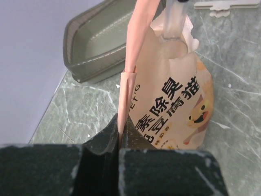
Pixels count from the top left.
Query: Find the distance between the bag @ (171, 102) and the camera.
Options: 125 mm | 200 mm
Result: 200 mm
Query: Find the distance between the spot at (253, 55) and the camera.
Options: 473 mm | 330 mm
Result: 330 mm
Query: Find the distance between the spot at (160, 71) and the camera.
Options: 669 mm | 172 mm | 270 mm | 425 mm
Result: 172 mm
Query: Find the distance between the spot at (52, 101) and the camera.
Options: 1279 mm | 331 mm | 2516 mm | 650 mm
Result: 650 mm
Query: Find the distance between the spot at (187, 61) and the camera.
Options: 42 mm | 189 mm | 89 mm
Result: 189 mm
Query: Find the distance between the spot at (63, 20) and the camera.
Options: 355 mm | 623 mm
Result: 623 mm
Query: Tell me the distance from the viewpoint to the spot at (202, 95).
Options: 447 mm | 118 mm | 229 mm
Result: 229 mm
